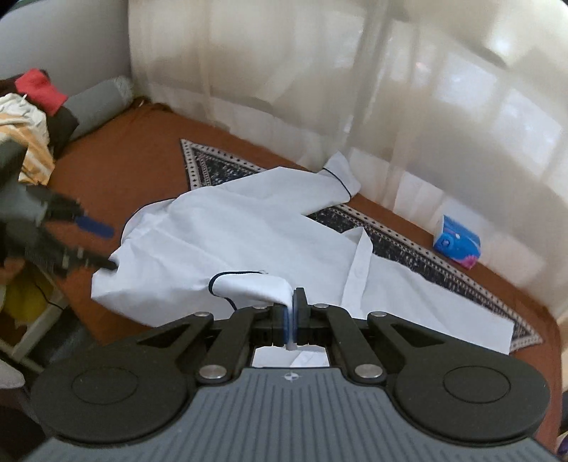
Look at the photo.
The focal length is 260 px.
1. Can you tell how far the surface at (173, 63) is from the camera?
Approximately 74.8 centimeters
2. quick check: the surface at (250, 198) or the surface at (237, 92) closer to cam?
The surface at (250, 198)
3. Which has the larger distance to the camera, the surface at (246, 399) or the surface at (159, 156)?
The surface at (159, 156)
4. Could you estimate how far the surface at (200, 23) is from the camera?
Approximately 59.9 centimeters
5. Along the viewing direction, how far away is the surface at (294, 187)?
Approximately 57.3 centimeters
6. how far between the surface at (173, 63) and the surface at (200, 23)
Approximately 20.8 centimeters
